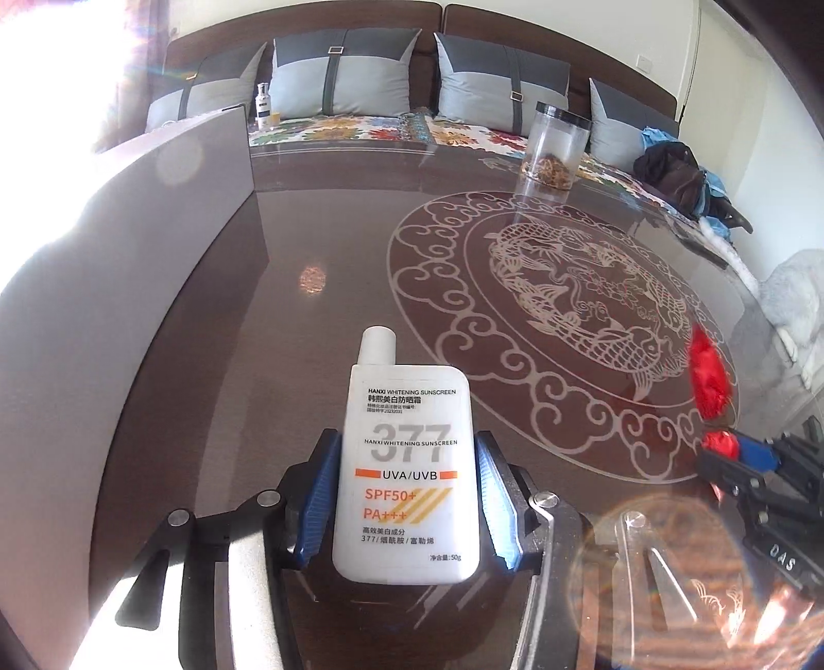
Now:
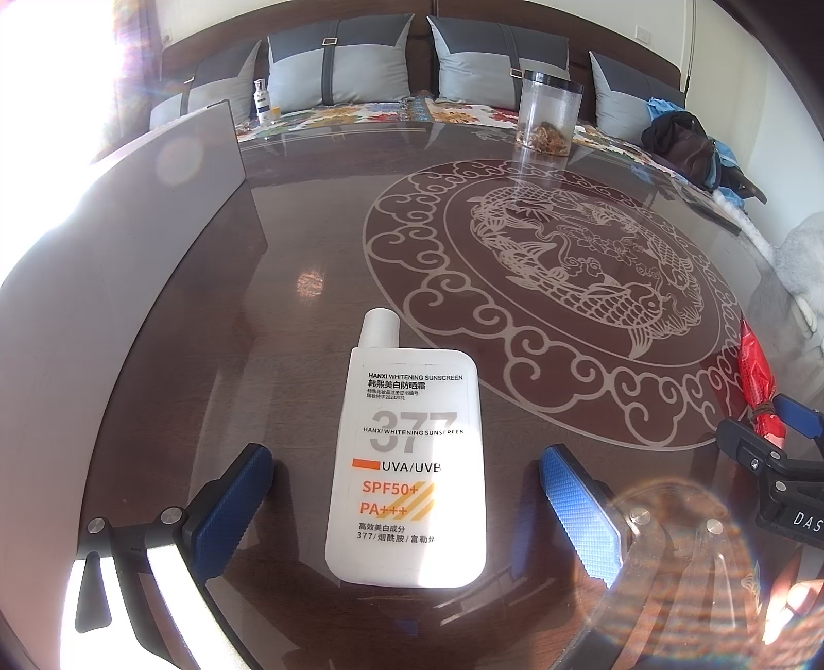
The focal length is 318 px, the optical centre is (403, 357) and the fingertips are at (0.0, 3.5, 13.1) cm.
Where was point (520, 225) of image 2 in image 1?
[535, 266]
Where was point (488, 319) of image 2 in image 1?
[515, 365]
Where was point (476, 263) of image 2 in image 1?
[499, 306]
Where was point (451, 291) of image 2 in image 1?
[479, 335]
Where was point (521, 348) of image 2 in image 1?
[544, 393]
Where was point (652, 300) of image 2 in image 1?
[652, 343]
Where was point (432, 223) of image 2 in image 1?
[454, 260]
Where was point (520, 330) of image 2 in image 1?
[543, 376]
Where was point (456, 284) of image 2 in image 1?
[483, 328]
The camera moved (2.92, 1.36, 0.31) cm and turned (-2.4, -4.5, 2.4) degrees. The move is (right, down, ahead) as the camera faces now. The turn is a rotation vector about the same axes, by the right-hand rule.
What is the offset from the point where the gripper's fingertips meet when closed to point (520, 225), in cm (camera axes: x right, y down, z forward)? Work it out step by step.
Same point in image 1: (535, 266)
Lens distortion: large, but it mostly cancels out here
Corrected for the turn = (535, 266) rotated by (2.4, 4.5, -2.4) degrees = (563, 241)
Disparity in x = 563 − 520 = 43 px
Pixels from centre = 563 − 403 = 160 px
Depth = (focal length × move right − pixels from centre × move ahead) / disparity = (318 × 2.92 − 160 × 0.31) / 43 = (928.56 − 49.6) / 43 = 878.96 / 43 = 20.4 cm
Right of the camera ≈ 8.5 cm
Down from the camera ≈ -9.5 cm
Offset = (right, down, depth) − fingertips = (8.5, -9.5, 20.4) − (0.0, 3.5, 13.1) = (8.5, -13.0, 7.3) cm
Would the fingertips close on that exact spot? no
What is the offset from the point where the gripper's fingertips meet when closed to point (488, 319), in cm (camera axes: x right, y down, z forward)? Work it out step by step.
Same point in image 1: (515, 365)
Lens distortion: small
Corrected for the turn = (515, 365) rotated by (2.4, 4.5, -2.4) degrees = (544, 346)
Disparity in x = 544 − 488 = 56 px
Pixels from centre = 544 − 403 = 141 px
Depth = (focal length × move right − pixels from centre × move ahead) / disparity = (318 × 2.92 − 141 × 0.31) / 56 = (928.56 − 43.71) / 56 = 884.85 / 56 = 15.8 cm
Right of the camera ≈ 4.4 cm
Down from the camera ≈ -1.9 cm
Offset = (right, down, depth) − fingertips = (4.4, -1.9, 15.8) − (0.0, 3.5, 13.1) = (4.4, -5.4, 2.7) cm
Would the fingertips close on that exact spot? no
